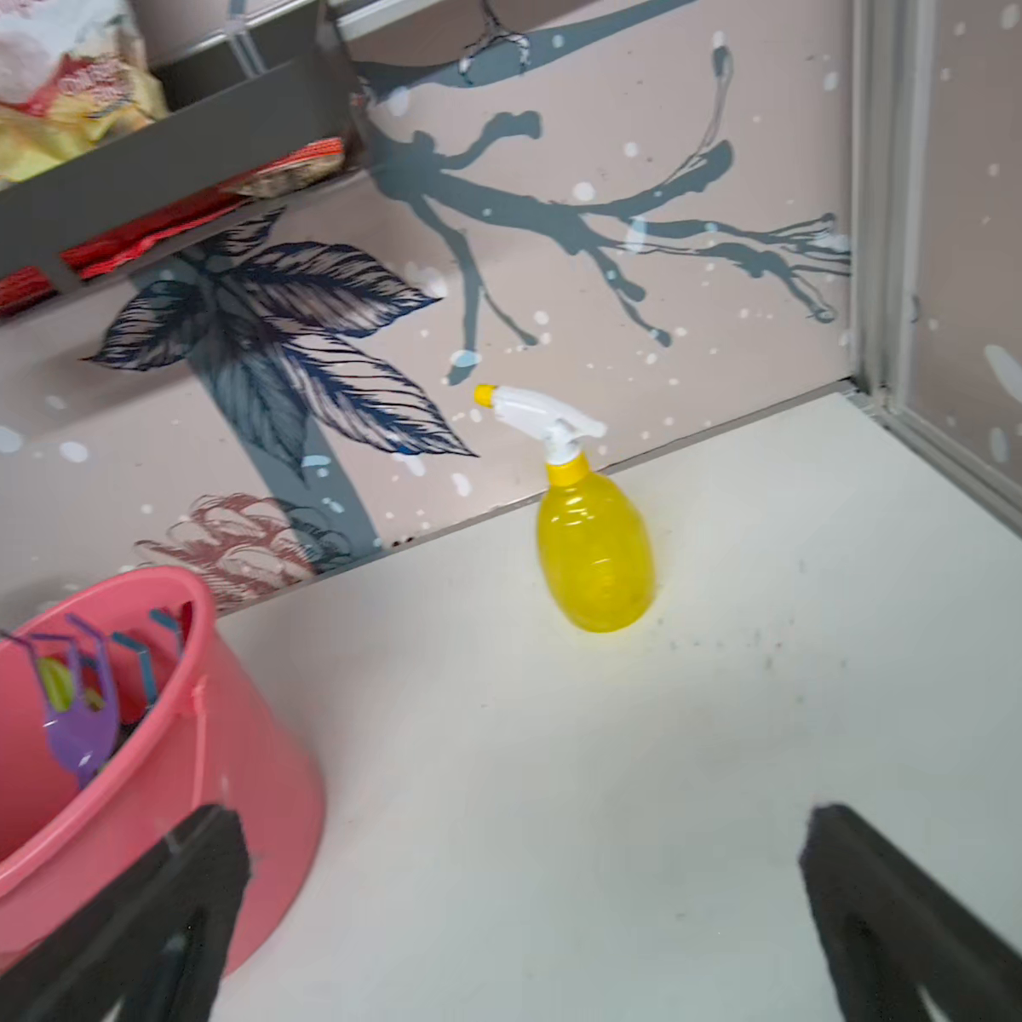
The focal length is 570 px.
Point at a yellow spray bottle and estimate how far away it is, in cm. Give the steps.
Position in the image: (593, 534)
Edge pixels: (532, 391), (624, 626)
Size in the image = sqrt((624 - 532)**2 + (626 - 391)**2) = 252 px
Actual size ~ 18.6 cm
Depth = focal length * actual size / size in the image = 570 * 18.6 / 252 = 42.1 cm
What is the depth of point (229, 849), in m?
0.093
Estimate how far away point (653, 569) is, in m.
0.449
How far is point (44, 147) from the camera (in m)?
0.314
